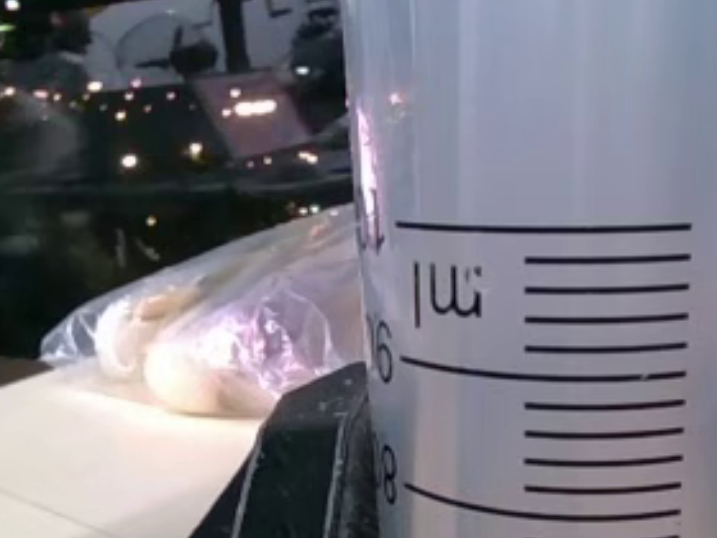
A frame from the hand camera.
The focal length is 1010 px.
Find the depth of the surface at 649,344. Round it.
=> 3 inches
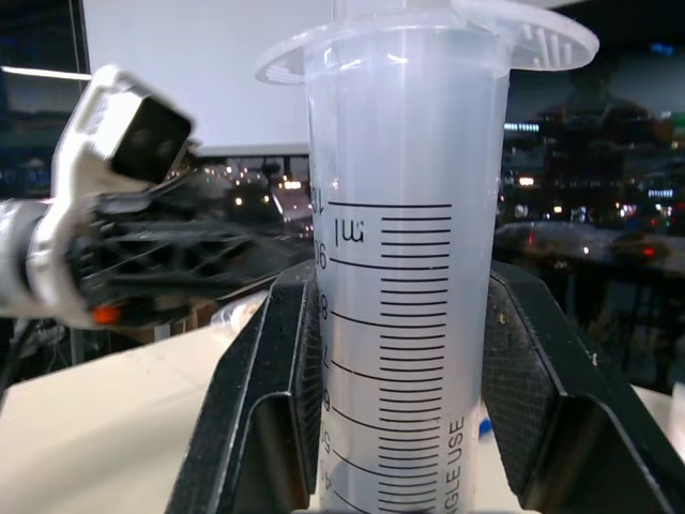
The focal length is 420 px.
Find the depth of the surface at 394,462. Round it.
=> 3 inches
